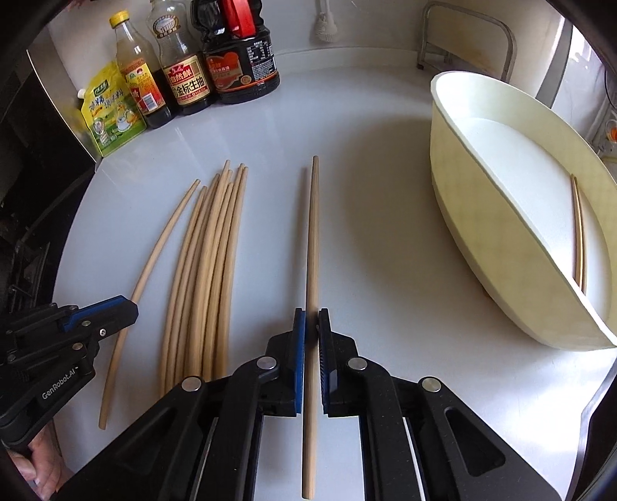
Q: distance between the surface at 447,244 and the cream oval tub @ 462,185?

2.3 in

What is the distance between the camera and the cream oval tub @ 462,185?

4.1 in

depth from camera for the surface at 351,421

4.4 in

